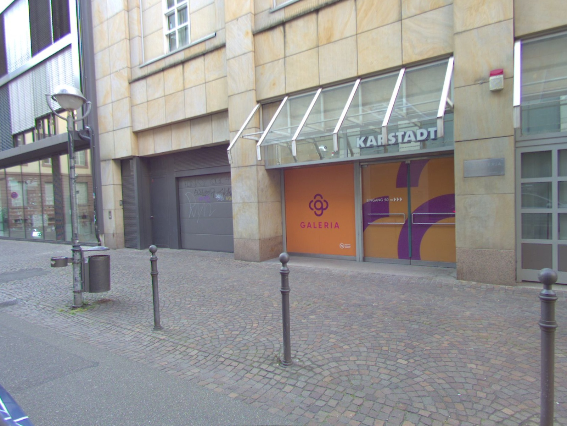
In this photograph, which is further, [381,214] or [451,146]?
[381,214]

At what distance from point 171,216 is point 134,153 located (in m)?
2.35

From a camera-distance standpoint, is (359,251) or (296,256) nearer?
(359,251)

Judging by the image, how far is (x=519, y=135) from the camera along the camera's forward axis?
19.2 feet

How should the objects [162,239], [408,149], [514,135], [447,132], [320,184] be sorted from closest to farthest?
[514,135]
[447,132]
[408,149]
[320,184]
[162,239]

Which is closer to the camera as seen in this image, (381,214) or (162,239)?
(381,214)

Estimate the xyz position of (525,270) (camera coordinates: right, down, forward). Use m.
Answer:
(4.02, 0.93, 6.02)

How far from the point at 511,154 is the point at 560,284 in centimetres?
212

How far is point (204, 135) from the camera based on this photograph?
9.92m

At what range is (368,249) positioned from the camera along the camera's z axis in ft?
26.9

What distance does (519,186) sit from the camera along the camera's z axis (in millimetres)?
5813

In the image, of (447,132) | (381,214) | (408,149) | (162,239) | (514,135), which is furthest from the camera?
(162,239)

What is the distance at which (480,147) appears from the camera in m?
5.97

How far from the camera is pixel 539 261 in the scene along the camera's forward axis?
590cm

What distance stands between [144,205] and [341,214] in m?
7.03

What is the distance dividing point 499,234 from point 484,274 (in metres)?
0.69

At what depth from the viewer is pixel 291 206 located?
932 cm

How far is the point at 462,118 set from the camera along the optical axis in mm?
6076

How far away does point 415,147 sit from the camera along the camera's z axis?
689 cm

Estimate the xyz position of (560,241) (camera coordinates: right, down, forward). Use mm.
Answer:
(4400, 440, 5769)

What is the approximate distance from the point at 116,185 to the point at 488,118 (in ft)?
37.0

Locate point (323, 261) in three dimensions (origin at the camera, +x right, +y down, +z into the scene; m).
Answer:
(0.96, 1.16, 8.75)

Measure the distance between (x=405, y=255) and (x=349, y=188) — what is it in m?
1.92
